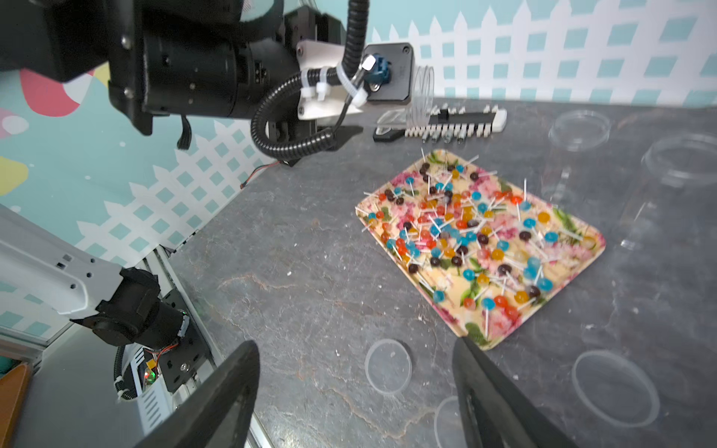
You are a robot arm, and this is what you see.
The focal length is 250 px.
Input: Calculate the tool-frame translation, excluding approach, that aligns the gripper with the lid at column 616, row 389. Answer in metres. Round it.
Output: 0.24 to the right, 0.15 down
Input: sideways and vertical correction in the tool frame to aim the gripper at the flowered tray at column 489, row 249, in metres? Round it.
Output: 0.19 to the right, 0.10 down
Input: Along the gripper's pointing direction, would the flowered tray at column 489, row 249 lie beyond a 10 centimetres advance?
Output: Yes.
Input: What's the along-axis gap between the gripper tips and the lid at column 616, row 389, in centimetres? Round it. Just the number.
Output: 8
